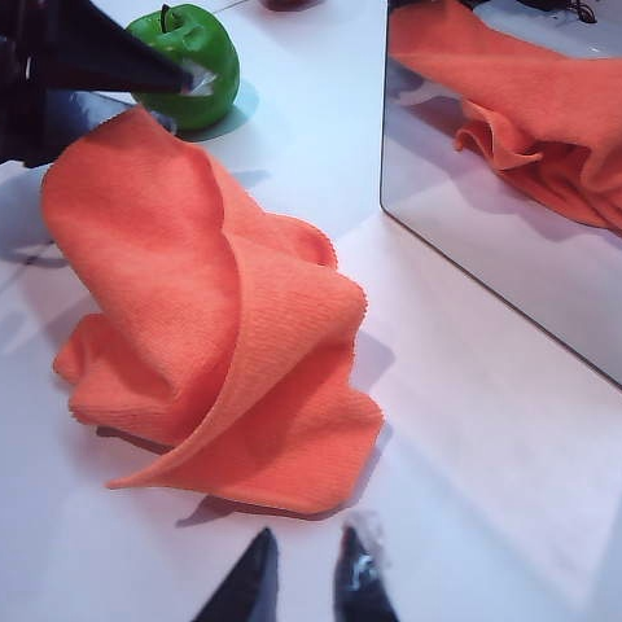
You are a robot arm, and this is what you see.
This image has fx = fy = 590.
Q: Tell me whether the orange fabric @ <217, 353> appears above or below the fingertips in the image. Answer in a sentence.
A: In the image, the orange fabric @ <217, 353> is above the fingertips.
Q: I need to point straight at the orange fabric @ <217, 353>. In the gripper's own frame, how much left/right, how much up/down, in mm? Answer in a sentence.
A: The alignment correction needed for the orange fabric @ <217, 353> in the gripper frame is 55mm left and 59mm down.
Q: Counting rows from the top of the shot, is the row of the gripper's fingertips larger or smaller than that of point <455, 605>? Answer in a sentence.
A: The row number is smaller for the gripper's fingertips.
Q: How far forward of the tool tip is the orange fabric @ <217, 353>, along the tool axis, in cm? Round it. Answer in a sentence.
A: The remaining forward travel before the fingers are even with the orange fabric @ <217, 353> is 13cm.
